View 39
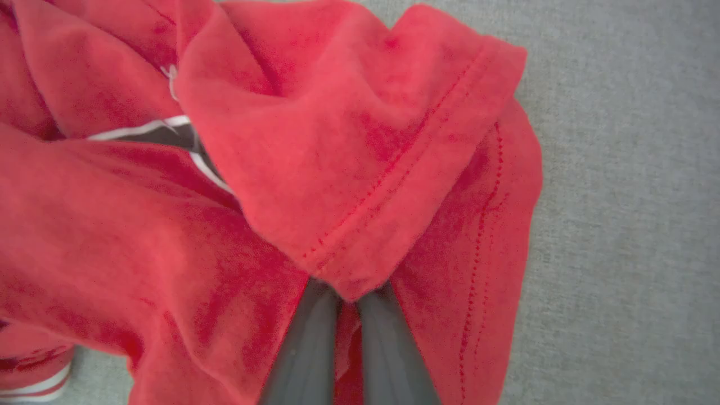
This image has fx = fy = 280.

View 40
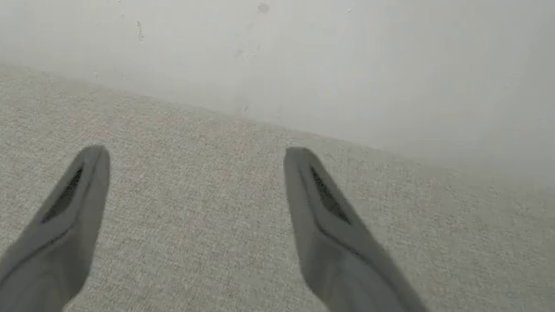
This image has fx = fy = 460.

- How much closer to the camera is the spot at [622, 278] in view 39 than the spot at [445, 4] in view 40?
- 264 millimetres
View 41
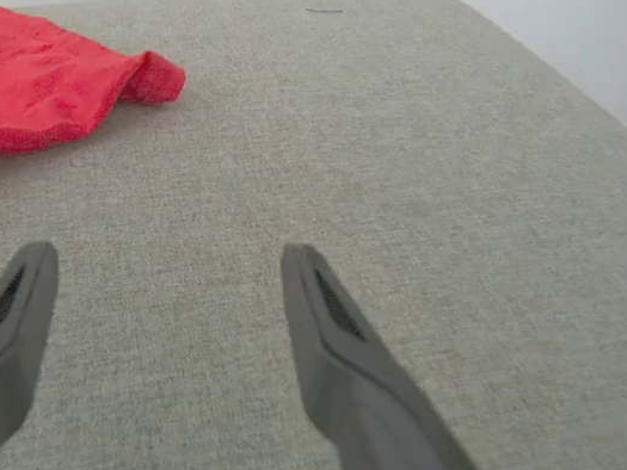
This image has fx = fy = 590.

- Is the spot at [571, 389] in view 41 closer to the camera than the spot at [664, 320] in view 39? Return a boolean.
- false
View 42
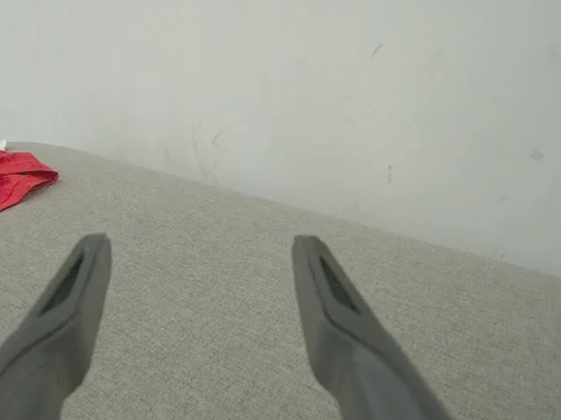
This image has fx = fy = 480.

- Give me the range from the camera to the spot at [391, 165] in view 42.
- 528 millimetres
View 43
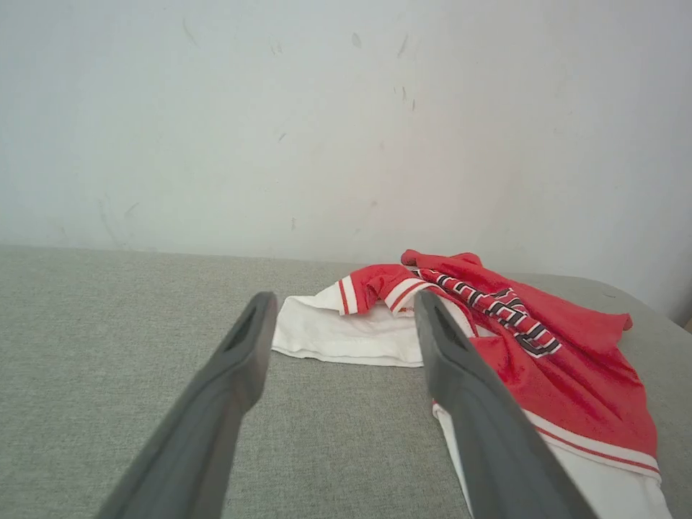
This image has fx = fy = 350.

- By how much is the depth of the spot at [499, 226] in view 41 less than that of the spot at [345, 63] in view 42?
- 275 millimetres
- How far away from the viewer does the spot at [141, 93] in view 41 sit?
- 237 millimetres
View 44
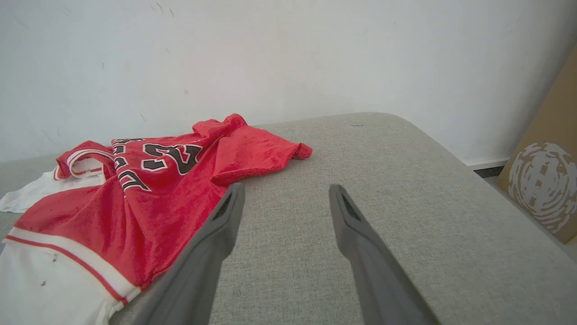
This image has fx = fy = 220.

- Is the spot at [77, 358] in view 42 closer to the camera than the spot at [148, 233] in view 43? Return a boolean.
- true
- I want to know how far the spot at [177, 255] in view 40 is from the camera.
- 213 millimetres
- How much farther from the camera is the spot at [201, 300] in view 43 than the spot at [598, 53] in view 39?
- 187 millimetres
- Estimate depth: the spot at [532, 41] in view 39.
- 137 millimetres
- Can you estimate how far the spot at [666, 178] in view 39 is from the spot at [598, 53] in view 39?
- 68 millimetres
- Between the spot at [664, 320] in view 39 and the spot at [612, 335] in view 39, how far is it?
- 23 millimetres
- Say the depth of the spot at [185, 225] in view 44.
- 212 millimetres
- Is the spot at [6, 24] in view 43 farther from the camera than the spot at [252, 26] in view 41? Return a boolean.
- true
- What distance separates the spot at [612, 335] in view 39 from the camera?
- 105 millimetres
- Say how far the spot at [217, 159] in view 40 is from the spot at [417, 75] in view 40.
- 216 millimetres
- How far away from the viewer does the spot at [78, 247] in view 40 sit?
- 83 millimetres
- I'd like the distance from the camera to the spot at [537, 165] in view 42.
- 463 millimetres
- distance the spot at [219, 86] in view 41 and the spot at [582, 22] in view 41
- 505 millimetres
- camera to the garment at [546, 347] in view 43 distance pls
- 283 millimetres
